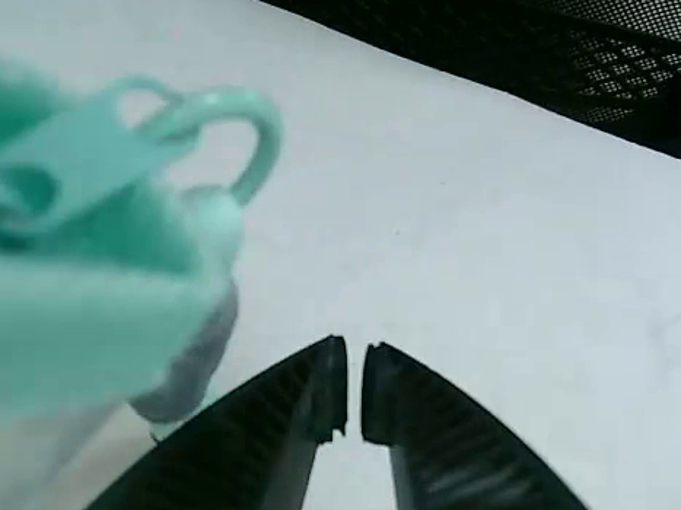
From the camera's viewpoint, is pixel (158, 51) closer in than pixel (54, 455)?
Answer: no
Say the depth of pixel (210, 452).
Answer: 9.9 centimetres
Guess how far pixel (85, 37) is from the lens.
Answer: 29.0 centimetres
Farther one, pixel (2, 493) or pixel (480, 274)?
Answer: pixel (480, 274)
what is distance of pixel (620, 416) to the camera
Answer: 22.8 centimetres
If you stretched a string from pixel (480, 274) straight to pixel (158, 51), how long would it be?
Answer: 17.1 centimetres
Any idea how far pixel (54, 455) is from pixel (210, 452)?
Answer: 11.5 centimetres
